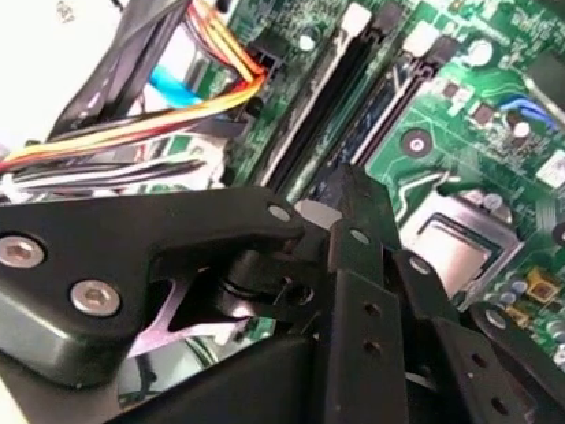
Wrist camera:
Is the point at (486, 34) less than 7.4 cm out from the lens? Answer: No.
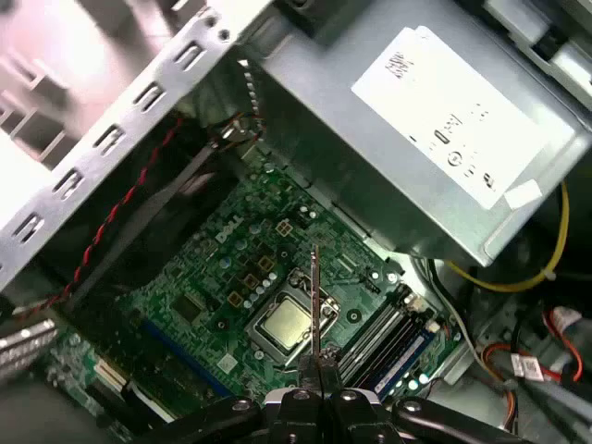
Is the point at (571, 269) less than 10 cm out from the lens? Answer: No.
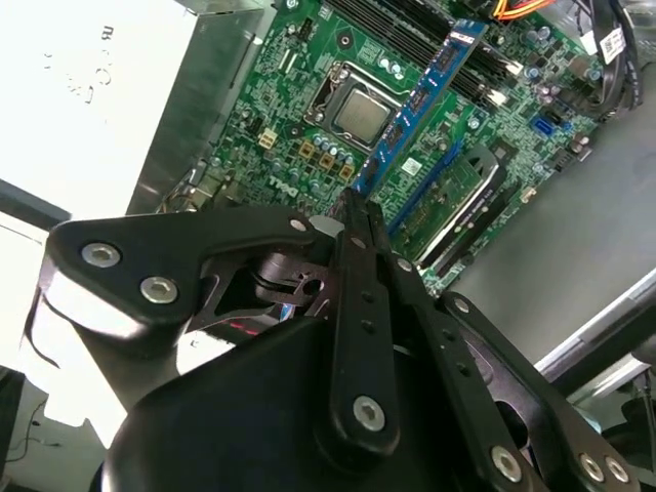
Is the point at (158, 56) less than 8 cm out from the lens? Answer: No.
